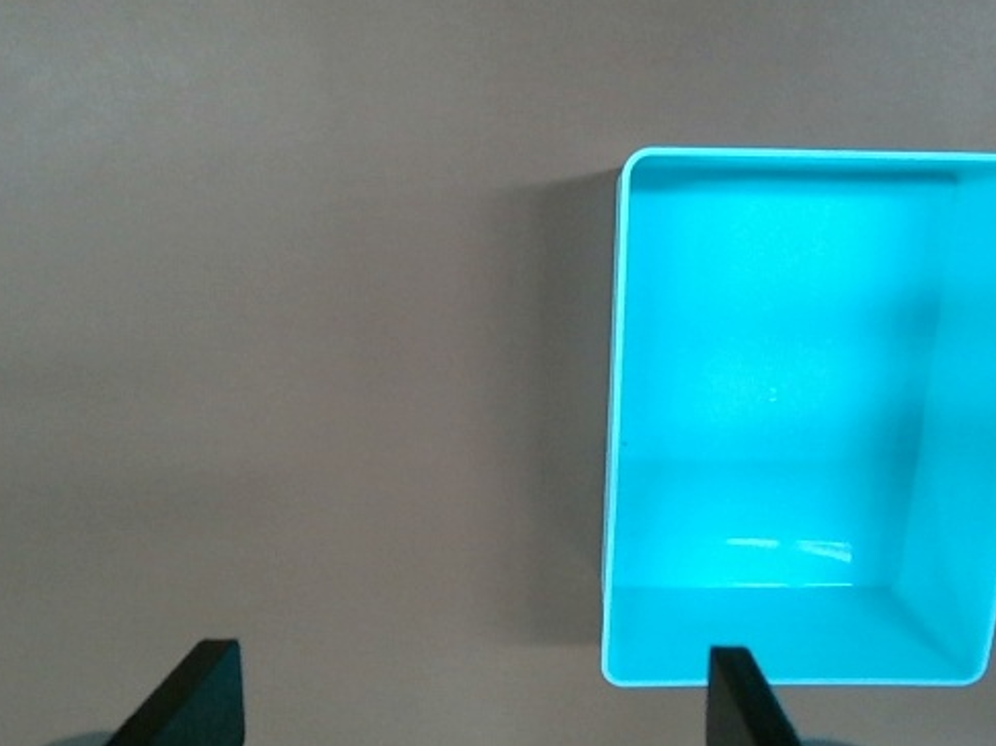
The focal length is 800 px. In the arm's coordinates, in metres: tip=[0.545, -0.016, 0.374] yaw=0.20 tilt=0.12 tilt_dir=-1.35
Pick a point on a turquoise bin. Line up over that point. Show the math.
Turquoise bin: at (832, 317)
Going straight down, the gripper lands at: (510, 329)
Error right in the picture ≈ 0.214 m
Error up in the picture ≈ 0.005 m
Picture right, in the arm's axes = (cos(yaw), sin(yaw)) = (cos(0.20), sin(0.20)) = (0.980, 0.199)
Picture up, in the arm's axes = (-sin(yaw), cos(yaw)) = (-0.199, 0.980)
Move = error right × picture right + error up × picture up = 0.214 × (0.980, 0.199) + 0.005 × (-0.199, 0.980) = (0.209, 0.047) m
Goal = tip + move = (0.545, -0.016) + (0.209, 0.047) = (0.754, 0.031) m
Length of the move = √(0.209² + 0.047²) = 0.214 m
Lined up before moving (within 0.02 m)? 0.214 ≥ 0.02, so no
